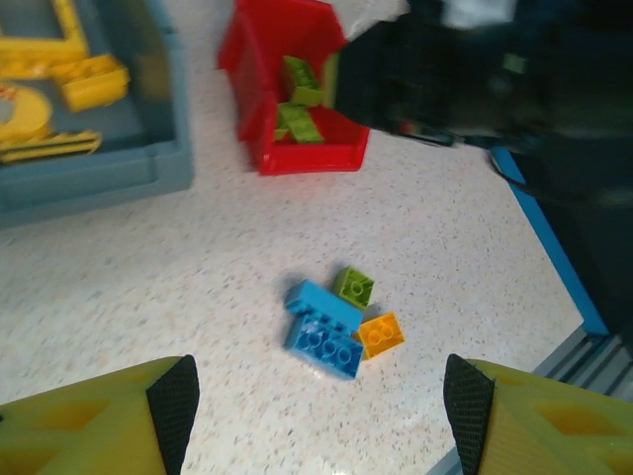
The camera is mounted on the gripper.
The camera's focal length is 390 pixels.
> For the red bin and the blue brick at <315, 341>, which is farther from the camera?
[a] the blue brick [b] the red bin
b
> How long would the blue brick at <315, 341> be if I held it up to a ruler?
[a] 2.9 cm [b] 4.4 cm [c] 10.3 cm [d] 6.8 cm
d
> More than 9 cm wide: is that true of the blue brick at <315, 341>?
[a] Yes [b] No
b
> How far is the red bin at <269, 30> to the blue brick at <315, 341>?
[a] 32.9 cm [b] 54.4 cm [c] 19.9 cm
a
